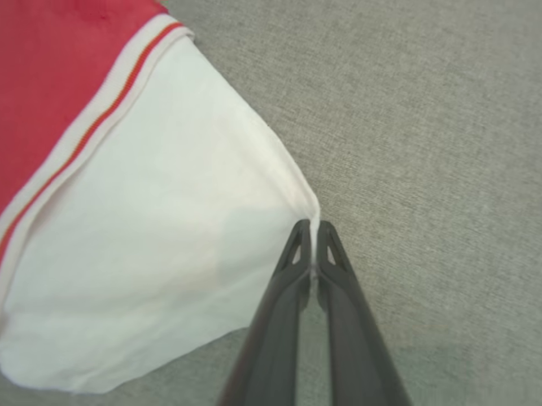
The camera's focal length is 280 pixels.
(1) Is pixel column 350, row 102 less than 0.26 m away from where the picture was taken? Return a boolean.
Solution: True
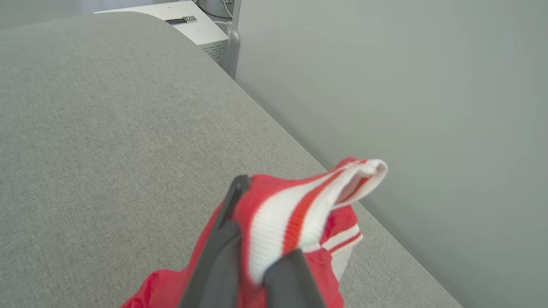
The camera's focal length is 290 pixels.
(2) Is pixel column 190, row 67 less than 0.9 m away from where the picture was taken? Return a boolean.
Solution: True
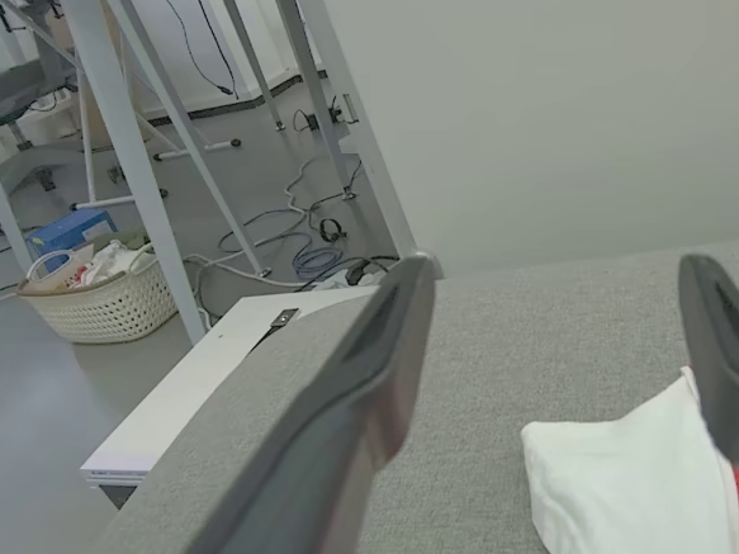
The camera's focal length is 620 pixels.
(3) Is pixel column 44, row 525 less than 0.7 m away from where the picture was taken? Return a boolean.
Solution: False
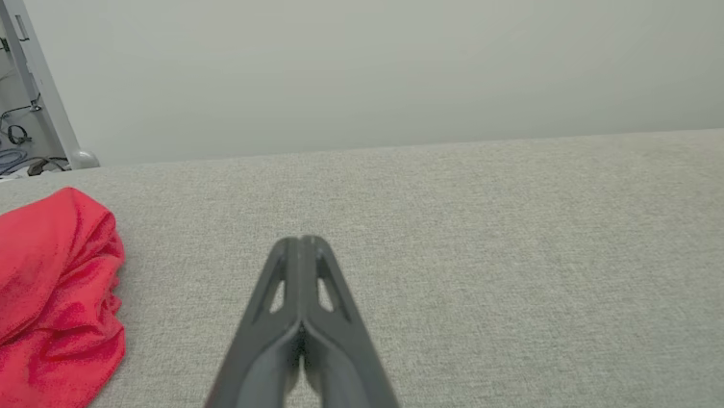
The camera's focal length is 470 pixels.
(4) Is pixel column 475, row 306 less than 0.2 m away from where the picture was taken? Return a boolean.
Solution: False
